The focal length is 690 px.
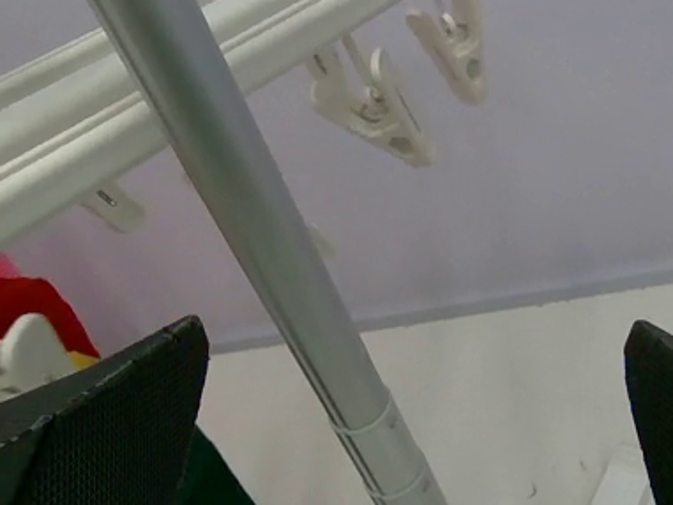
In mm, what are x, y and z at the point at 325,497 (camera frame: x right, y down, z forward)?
(-7, 194, 553)

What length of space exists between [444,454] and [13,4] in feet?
1.622

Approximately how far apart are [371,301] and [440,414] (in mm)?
165

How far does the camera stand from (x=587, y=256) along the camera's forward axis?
0.634 meters

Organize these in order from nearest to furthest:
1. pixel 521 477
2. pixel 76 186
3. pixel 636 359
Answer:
pixel 636 359 < pixel 76 186 < pixel 521 477

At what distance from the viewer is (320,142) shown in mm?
607

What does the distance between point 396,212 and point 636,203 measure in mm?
218

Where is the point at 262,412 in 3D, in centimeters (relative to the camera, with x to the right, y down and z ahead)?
(-6.7, 14.9, 65.5)

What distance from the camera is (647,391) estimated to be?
12.9cm

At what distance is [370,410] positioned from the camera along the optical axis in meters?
0.220

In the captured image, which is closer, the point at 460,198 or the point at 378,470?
the point at 378,470

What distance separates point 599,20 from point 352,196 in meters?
0.259

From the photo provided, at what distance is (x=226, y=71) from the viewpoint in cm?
16.1

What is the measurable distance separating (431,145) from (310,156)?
108mm

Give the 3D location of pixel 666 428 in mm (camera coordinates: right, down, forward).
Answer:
(60, 32, 118)

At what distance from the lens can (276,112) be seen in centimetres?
59.9

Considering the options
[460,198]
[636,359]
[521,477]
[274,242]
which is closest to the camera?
[636,359]

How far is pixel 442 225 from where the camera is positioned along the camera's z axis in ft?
2.095

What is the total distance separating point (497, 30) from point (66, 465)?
0.497 meters

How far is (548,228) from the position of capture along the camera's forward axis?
62.3 cm

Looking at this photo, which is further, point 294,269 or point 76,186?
point 294,269

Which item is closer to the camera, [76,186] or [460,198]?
[76,186]

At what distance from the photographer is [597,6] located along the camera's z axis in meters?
0.498
